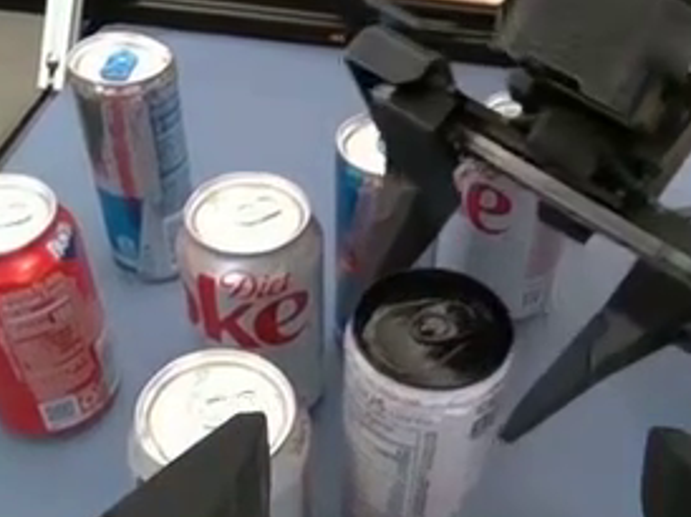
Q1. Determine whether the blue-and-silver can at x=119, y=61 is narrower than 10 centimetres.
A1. Yes

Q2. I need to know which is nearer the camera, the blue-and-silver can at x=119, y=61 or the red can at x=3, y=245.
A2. Going with the red can.

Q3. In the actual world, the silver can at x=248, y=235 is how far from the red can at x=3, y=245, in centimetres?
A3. approx 10 centimetres

